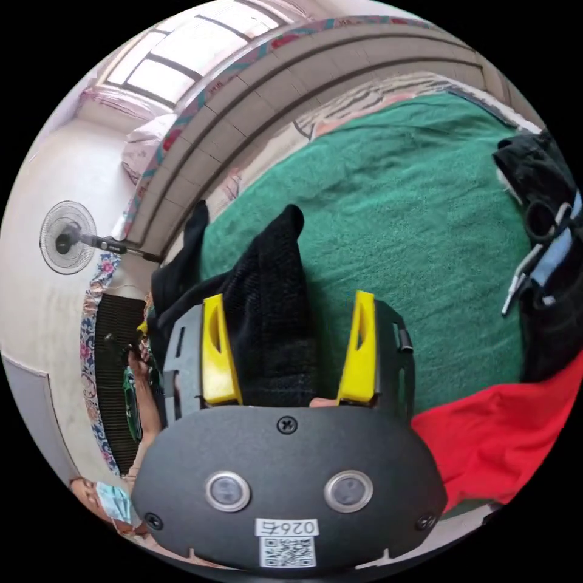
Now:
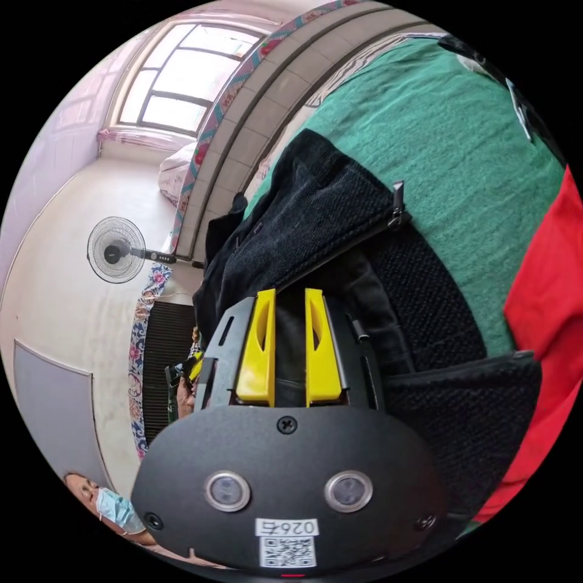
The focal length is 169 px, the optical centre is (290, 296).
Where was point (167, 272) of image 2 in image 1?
[116, 261]
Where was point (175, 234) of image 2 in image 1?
[128, 220]
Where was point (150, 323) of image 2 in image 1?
[99, 319]
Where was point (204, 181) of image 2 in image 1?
[168, 169]
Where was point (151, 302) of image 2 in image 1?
[99, 295]
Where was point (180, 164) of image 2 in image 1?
[148, 137]
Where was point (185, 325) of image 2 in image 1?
[131, 321]
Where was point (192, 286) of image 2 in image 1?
[140, 277]
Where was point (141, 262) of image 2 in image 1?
[91, 251]
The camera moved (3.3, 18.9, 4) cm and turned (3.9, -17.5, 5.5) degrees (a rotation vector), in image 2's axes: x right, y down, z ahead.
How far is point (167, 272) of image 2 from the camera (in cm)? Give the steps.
Match in image 1: (116, 261)
Lens distortion: too large to triangulate
Depth by eye ≈ 192.2 cm
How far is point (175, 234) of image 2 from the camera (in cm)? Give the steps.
Match in image 1: (128, 220)
Lens distortion: too large to triangulate
Depth by eye ≈ 176.5 cm
